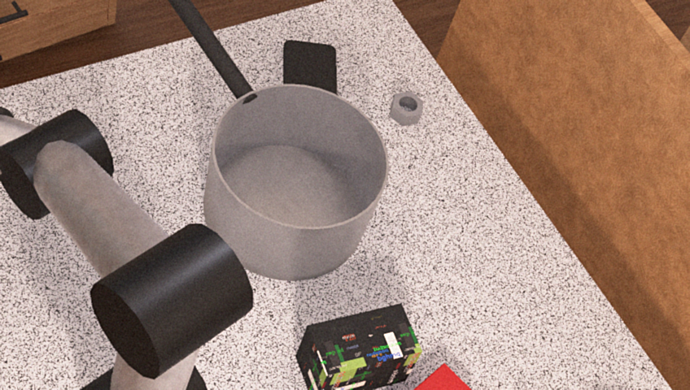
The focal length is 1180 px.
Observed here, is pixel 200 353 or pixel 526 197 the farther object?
pixel 526 197

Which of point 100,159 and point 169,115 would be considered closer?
point 100,159

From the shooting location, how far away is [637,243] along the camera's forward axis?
1630mm

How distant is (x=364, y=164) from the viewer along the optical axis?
139.5 cm

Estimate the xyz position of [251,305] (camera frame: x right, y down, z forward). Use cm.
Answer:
(-6.8, 8.1, 85.8)

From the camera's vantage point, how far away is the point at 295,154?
1.445 meters

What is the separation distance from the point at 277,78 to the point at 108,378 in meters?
0.619

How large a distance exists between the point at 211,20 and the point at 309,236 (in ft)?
4.448

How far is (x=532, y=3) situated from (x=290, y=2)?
3.383 ft

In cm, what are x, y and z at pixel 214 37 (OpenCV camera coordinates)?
(-15.1, -18.2, 135.9)

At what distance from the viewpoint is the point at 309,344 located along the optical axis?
1237mm

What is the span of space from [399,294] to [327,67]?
33.9 cm

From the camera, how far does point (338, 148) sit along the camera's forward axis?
1.423 metres

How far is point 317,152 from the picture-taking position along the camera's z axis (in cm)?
144.8

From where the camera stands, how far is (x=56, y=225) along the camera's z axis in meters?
1.323

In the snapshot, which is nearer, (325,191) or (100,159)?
(100,159)

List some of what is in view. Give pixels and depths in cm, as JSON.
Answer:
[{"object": "box", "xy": [359, 351], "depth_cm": 122.8}, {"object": "nut", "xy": [408, 102], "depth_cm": 152.5}]

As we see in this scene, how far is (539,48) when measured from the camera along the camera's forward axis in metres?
1.683
